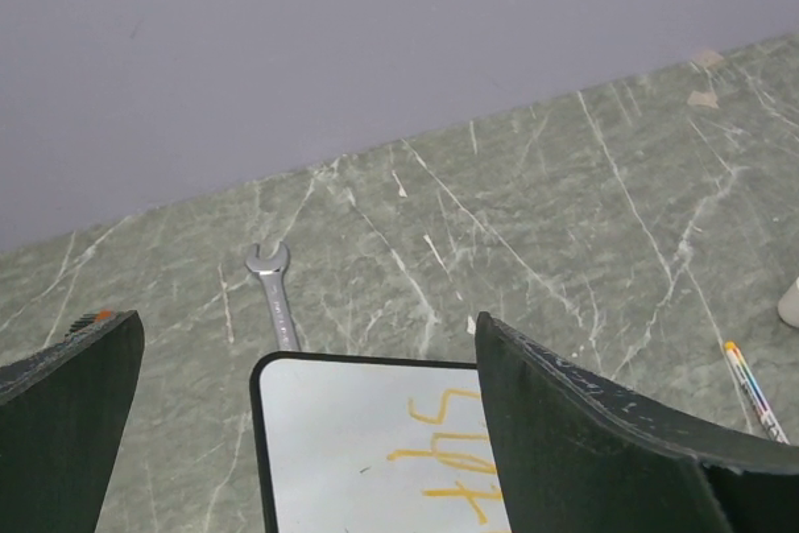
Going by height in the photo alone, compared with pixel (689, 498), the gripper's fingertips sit higher.
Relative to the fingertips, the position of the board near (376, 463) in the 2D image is lower.
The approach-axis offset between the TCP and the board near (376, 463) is 3.5 centimetres.
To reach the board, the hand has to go right.
